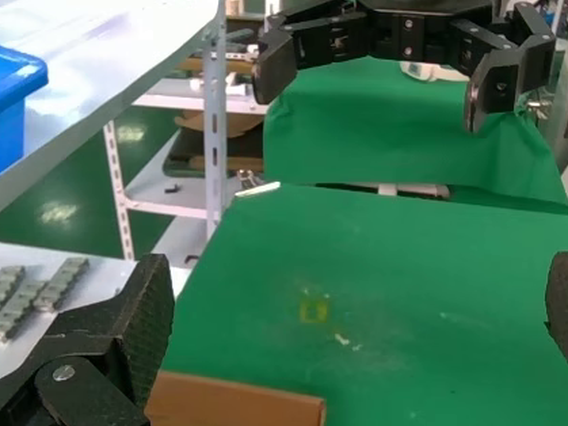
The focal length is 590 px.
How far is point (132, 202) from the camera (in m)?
1.647
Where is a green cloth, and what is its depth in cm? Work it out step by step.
Position in the image: (365, 124)
Opposite edges: (269, 113), (545, 144)
Apparent size = √((545 - 269)² + (144 - 113)²) = 278 px
Real size ≈ 62.8 cm
Distance = focal length × real size / apparent size = 590 × 62.8 / 278 = 133.3 cm
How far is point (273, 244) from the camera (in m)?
0.787
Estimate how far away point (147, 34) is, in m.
0.614
